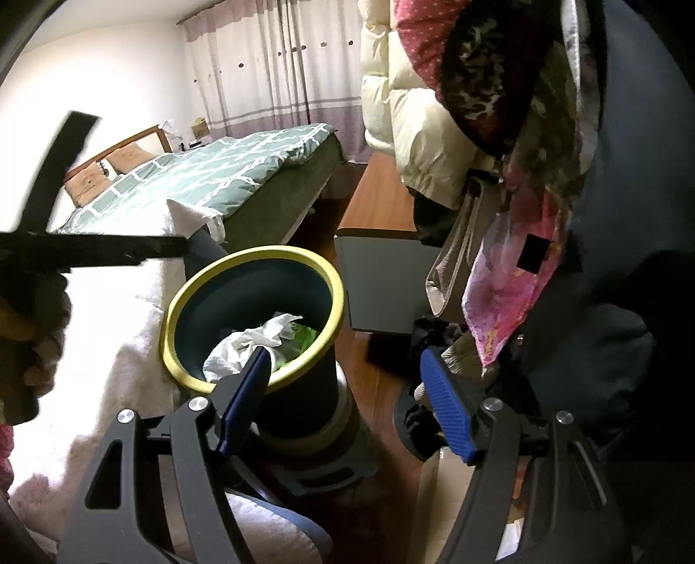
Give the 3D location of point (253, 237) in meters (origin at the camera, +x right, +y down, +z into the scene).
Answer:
(-0.381, -0.193, 1.058)

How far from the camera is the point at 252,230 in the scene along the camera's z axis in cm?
104.9

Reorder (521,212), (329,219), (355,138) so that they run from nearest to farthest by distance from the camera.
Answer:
(521,212) < (329,219) < (355,138)

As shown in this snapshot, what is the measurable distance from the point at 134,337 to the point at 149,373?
43mm

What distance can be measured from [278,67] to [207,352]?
3.19 m

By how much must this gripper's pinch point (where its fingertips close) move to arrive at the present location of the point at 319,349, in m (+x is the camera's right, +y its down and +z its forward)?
(-0.025, 0.025, 0.114)

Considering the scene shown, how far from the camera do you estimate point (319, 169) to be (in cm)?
169.7

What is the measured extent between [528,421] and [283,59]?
11.052ft

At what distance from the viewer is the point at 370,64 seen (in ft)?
0.92

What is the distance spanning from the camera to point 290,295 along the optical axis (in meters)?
0.40

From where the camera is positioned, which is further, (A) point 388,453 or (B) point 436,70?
(A) point 388,453

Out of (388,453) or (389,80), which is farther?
(388,453)

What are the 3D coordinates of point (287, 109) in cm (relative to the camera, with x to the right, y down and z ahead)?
(-66.0, -200.6, 254.0)

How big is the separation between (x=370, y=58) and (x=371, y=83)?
42 millimetres

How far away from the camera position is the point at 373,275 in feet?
2.35

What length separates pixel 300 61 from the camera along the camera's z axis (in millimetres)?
2139

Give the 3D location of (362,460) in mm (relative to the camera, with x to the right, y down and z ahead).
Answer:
(44, 438, 557)

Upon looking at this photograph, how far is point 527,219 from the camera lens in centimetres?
16.5

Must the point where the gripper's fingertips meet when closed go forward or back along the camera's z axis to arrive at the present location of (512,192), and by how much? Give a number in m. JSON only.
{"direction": "forward", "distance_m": 0.041}

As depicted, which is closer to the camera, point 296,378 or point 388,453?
point 296,378

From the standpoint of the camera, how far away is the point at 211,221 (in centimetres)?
56.0

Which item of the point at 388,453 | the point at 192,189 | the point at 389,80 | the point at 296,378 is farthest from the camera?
the point at 192,189

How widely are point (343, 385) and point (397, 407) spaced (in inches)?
16.14

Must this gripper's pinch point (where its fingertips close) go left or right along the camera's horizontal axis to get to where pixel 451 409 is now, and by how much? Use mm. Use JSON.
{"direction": "right", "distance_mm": 35}

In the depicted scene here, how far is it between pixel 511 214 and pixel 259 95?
3347mm

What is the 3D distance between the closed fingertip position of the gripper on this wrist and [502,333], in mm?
146

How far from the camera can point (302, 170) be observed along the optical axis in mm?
1455
